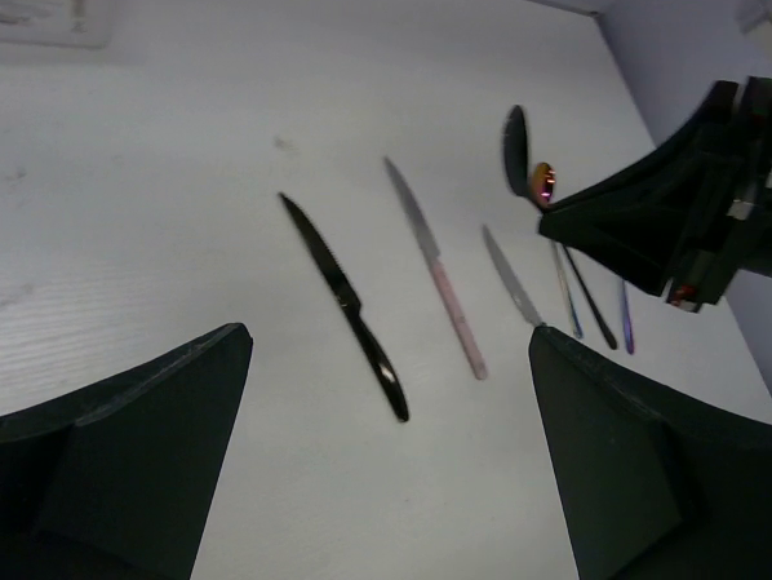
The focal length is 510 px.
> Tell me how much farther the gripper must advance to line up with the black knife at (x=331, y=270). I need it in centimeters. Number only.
19.0
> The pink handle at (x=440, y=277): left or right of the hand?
right
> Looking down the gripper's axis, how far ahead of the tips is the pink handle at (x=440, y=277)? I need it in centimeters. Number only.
22.1
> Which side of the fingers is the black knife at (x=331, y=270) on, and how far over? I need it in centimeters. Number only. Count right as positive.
-6.0
